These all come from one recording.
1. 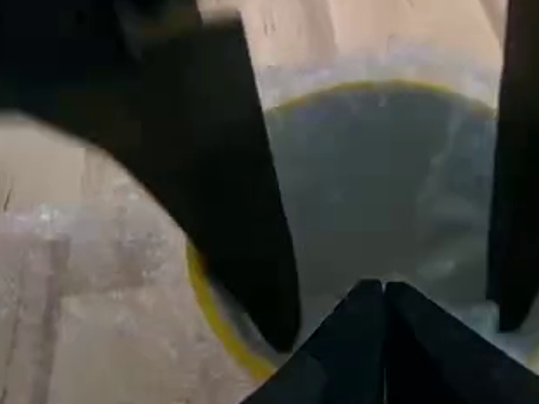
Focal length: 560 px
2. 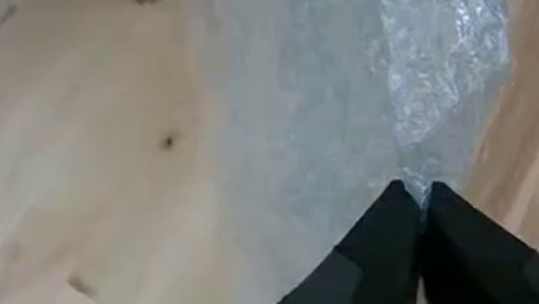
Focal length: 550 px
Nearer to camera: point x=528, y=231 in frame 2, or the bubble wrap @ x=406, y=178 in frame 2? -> bubble wrap @ x=406, y=178 in frame 2
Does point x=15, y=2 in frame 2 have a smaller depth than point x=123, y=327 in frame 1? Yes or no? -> no
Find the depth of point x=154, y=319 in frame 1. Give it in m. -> 0.25
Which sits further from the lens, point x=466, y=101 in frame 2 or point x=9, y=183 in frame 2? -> point x=9, y=183 in frame 2
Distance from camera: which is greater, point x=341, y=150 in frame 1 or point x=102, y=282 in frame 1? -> point x=102, y=282 in frame 1
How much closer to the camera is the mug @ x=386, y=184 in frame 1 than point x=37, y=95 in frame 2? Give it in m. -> 0.20
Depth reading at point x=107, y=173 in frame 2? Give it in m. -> 0.36
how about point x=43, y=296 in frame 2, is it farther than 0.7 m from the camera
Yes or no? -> no
